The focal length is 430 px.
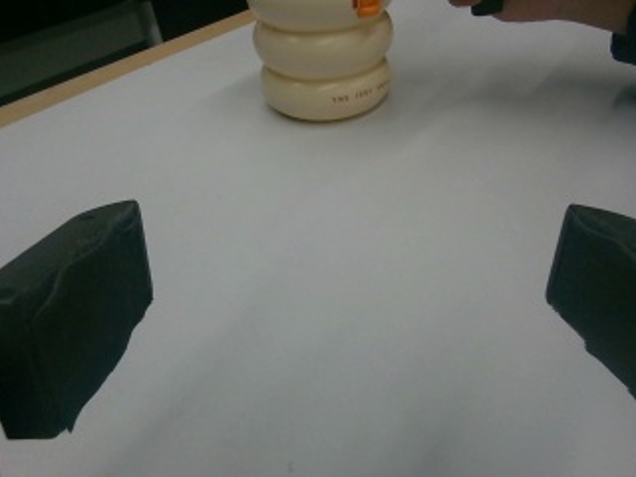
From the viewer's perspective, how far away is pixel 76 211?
26.8 centimetres

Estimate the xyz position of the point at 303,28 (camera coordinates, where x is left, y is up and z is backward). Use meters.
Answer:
(0.010, 0.136, -0.279)

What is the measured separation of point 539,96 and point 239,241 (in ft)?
0.88

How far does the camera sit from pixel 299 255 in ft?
0.75

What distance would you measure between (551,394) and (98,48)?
1912mm

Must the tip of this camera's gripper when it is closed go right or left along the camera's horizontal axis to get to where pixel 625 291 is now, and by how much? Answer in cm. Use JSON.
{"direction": "right", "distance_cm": 4.2}

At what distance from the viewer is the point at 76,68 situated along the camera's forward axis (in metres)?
1.61

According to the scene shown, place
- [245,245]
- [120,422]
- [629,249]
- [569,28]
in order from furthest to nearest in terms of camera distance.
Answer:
[569,28] > [245,245] > [120,422] > [629,249]

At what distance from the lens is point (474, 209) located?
0.805ft

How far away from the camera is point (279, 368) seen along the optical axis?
17.9 cm

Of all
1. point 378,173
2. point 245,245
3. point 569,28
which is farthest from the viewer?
point 569,28

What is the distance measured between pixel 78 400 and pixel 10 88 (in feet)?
5.98

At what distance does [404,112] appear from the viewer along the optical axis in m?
0.33

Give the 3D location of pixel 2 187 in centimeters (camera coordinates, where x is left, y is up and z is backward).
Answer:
(21.6, 3.5, -29.4)

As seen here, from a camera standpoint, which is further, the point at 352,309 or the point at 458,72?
the point at 458,72

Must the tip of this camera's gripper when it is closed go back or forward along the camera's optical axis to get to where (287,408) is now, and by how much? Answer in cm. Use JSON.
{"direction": "forward", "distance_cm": 5.5}

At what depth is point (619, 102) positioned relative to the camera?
328 millimetres

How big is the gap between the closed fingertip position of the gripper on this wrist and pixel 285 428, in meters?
0.09

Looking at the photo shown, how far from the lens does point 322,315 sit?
19.8 cm

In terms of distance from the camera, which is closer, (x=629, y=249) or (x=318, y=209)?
(x=629, y=249)

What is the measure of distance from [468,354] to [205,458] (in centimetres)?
11.0

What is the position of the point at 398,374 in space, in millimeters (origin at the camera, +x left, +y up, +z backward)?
(-32, -55, -174)

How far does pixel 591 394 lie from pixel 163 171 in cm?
26.9

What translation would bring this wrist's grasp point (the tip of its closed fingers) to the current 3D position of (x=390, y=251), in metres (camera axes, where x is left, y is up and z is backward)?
(-0.028, -0.005, -0.113)

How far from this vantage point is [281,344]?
0.614 ft

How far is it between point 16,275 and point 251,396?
12.3cm

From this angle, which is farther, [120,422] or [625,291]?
[120,422]
